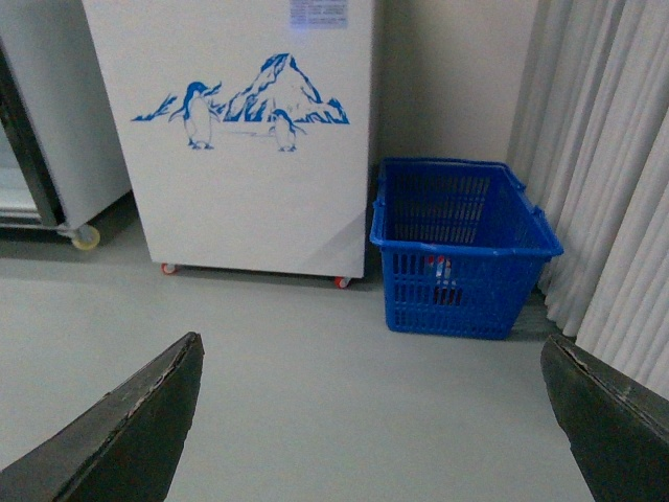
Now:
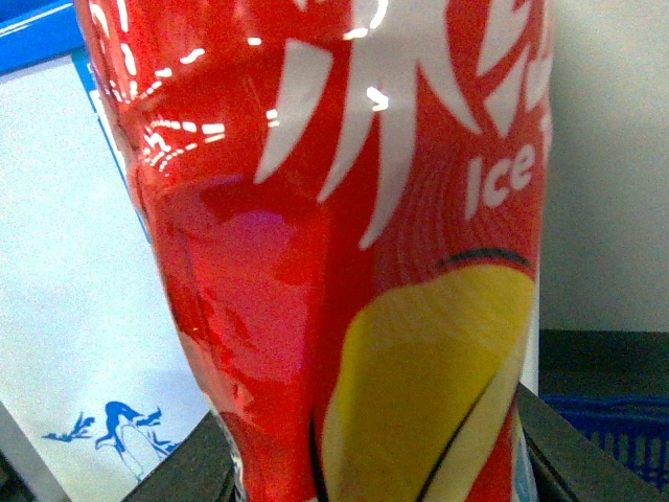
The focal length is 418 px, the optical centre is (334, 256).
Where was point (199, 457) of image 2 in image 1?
on the gripper
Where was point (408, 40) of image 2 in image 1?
out of view
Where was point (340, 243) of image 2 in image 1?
out of view
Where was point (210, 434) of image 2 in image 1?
on the gripper
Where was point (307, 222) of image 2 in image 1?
out of view
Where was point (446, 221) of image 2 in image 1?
out of view
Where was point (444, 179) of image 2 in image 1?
out of view
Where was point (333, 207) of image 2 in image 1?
out of view
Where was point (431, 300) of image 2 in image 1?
out of view
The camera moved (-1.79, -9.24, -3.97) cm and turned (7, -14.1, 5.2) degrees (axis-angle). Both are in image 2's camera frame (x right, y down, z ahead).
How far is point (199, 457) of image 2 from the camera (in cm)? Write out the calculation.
Same point in image 1: it moves with the camera, so can't triangulate
Depth ≈ 6.8 cm
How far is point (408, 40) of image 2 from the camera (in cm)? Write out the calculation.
Same point in image 1: out of view, so can't triangulate
Depth ≈ 5.9 cm
